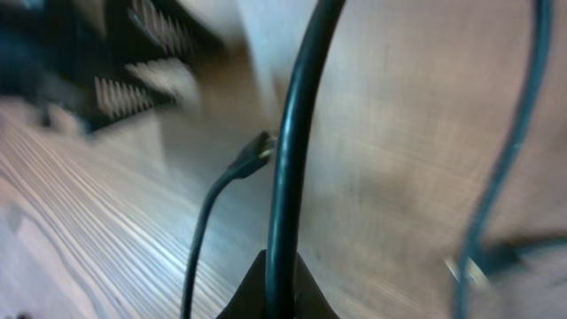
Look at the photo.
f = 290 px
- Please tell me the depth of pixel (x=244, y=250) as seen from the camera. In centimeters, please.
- About 22.3 centimeters
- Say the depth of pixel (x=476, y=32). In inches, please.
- About 6.3 inches
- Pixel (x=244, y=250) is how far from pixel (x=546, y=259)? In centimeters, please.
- About 18.1 centimeters
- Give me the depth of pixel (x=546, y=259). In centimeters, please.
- About 14.2 centimeters
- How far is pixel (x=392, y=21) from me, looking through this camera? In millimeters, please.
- About 179 millimeters
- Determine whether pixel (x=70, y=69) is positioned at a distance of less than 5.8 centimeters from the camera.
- No
